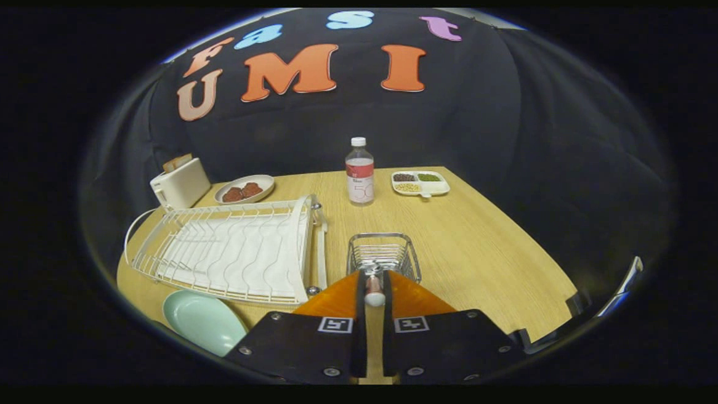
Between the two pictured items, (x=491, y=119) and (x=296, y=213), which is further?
(x=491, y=119)

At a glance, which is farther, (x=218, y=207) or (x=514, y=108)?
(x=514, y=108)

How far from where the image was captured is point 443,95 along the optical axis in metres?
0.591

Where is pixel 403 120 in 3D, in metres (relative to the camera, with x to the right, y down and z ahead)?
(0.156, -0.335, 0.654)

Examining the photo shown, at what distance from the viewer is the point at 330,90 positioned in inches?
22.85

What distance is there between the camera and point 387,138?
2.277 ft

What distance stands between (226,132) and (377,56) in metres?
0.640

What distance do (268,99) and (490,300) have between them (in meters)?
0.859

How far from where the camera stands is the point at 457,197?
504 mm

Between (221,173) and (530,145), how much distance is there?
51.84 inches

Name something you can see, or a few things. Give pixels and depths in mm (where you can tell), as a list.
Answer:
- rack [233, 252]: 330 mm
- clear bottle [360, 172]
- table [480, 246]: 331 mm
- small white divided dish [420, 183]: 531 mm
- white toaster [180, 183]
- plate [202, 321]

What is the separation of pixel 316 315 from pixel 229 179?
2.863ft

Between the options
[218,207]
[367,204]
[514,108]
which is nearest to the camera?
[218,207]

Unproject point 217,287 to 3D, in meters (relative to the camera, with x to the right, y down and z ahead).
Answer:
(-0.244, 0.165, 0.249)

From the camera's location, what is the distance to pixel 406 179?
0.576 m

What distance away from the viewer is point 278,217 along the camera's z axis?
43.6 cm

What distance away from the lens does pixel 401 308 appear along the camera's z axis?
8.7 centimetres

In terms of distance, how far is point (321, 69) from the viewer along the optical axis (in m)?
0.525
